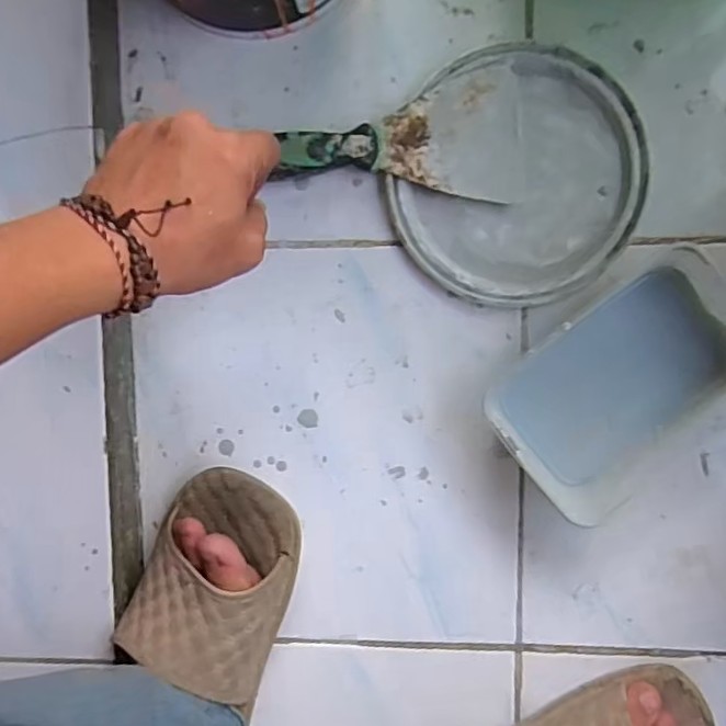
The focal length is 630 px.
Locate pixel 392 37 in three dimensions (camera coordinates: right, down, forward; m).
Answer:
(0.021, -0.233, 0.452)

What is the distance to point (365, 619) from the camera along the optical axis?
1.573ft

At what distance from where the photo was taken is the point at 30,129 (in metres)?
0.437

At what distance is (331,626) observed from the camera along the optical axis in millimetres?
478

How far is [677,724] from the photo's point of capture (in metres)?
0.450

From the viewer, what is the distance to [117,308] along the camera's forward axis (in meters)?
0.272

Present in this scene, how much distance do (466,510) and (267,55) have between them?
362 mm

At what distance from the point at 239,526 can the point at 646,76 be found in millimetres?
427

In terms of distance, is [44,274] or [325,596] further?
[325,596]

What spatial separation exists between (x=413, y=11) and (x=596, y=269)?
0.225 meters

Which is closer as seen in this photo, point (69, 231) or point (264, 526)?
point (69, 231)

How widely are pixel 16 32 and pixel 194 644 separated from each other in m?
0.432

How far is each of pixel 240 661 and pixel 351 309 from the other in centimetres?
25.2

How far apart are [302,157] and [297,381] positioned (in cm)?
15.9

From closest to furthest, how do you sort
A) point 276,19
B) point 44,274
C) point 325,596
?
1. point 44,274
2. point 276,19
3. point 325,596

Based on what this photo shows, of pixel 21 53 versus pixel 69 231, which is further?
pixel 21 53

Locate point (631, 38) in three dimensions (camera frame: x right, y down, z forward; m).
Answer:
(0.188, -0.227, 0.442)

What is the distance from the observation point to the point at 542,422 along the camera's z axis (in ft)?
1.463

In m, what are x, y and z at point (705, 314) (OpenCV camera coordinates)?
(0.229, -0.033, 0.420)

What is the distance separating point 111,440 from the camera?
451mm

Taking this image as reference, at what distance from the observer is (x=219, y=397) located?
1.549ft

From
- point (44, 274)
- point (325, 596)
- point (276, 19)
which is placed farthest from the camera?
point (325, 596)

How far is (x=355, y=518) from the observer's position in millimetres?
472
